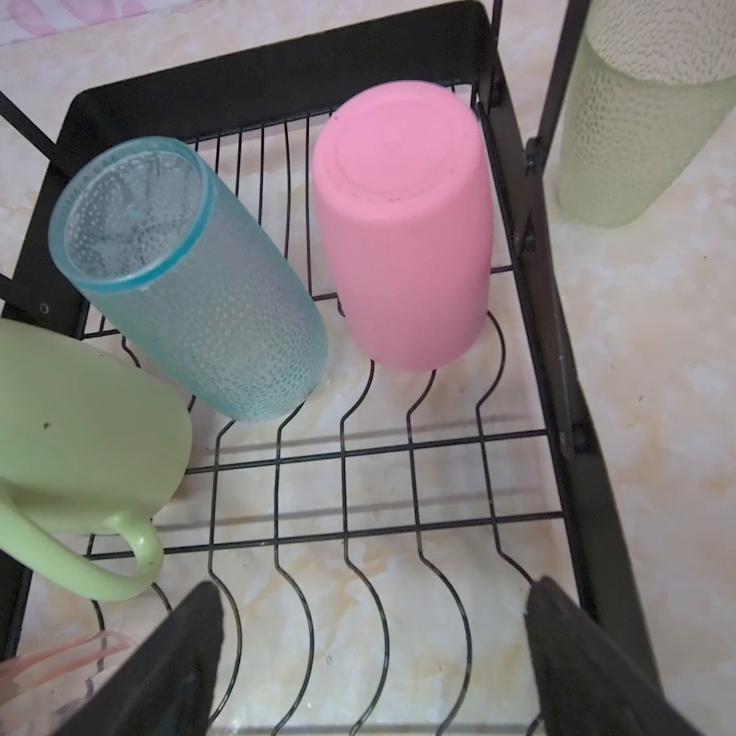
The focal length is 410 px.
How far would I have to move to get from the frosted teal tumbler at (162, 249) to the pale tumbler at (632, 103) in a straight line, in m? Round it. 0.20 m
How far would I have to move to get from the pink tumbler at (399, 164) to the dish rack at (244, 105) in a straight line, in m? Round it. 0.22 m
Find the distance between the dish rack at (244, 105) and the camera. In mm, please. 298 mm
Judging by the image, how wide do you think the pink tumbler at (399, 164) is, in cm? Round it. 6 cm
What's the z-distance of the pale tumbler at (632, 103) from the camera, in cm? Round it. 18 cm
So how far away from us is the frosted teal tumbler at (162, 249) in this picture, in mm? 129 mm
